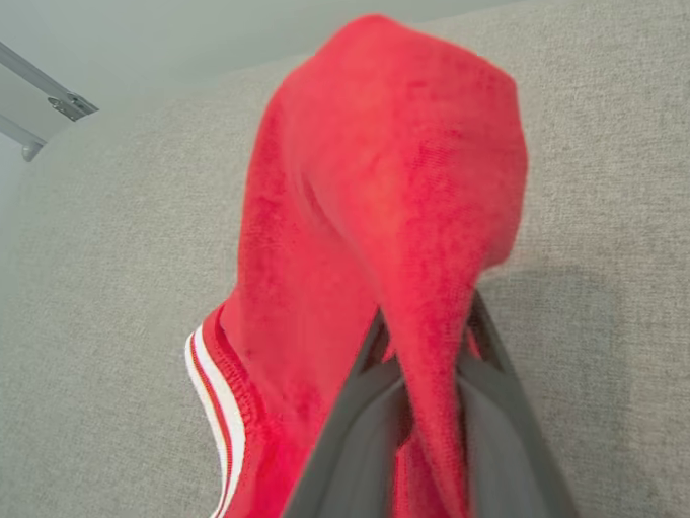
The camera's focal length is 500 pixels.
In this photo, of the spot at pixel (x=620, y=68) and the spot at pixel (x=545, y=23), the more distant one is the spot at pixel (x=545, y=23).
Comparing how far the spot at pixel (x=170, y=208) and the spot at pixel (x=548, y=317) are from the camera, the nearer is the spot at pixel (x=548, y=317).
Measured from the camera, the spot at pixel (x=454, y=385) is 7.7 cm away.
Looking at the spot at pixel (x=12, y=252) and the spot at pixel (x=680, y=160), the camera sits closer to the spot at pixel (x=680, y=160).
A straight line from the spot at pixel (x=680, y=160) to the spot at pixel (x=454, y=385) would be 17.3 cm long.
